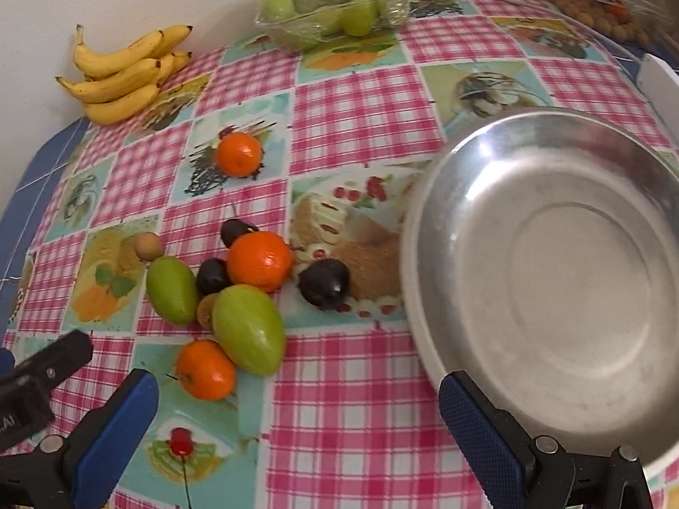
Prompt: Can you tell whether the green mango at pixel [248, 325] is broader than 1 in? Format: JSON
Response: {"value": true}

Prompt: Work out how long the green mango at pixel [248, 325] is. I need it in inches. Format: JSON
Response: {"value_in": 2.0}

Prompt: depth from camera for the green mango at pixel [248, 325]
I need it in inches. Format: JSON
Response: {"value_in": 7.0}

